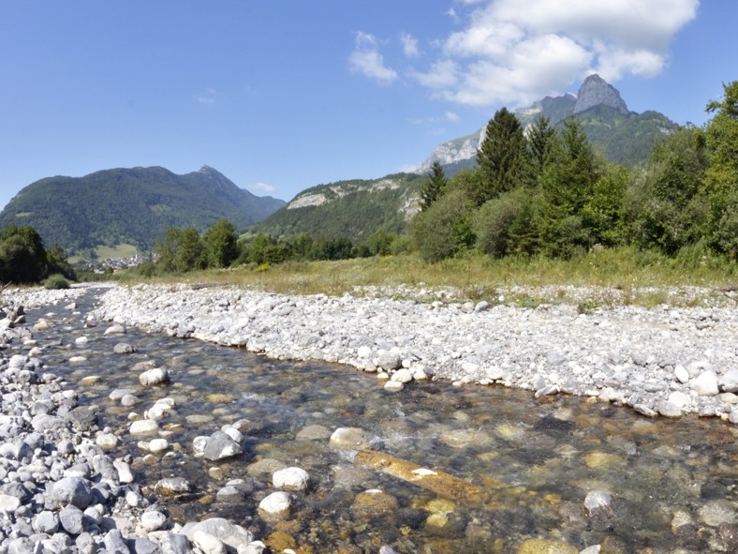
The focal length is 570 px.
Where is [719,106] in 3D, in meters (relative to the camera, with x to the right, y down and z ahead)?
(19.13, -9.29, 29.68)

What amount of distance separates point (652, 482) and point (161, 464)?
546 cm

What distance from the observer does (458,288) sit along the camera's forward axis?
20.6 m

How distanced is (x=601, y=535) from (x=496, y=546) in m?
0.96

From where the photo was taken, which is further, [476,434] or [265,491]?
[476,434]

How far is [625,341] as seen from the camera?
34.9 feet

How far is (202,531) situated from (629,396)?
6.38m

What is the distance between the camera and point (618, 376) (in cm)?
890

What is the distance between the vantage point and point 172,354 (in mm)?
13451

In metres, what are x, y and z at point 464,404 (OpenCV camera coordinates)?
(1.50, 2.01, 8.68)

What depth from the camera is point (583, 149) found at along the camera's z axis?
29495 millimetres

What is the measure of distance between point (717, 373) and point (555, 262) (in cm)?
1880

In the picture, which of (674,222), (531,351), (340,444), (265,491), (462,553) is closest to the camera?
(462,553)

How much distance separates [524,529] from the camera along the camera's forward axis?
4943mm

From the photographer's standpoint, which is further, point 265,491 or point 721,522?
point 265,491

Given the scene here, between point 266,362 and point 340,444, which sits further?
point 266,362

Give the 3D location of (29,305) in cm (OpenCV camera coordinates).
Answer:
(-1680, 149, 2992)

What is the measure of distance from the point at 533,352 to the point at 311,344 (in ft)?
16.8

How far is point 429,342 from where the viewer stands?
1199cm

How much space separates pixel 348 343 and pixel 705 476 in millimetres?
8054

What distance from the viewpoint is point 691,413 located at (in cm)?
765

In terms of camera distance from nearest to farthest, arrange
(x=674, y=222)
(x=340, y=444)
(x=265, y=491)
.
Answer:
(x=265, y=491) → (x=340, y=444) → (x=674, y=222)

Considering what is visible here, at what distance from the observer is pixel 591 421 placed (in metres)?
7.63
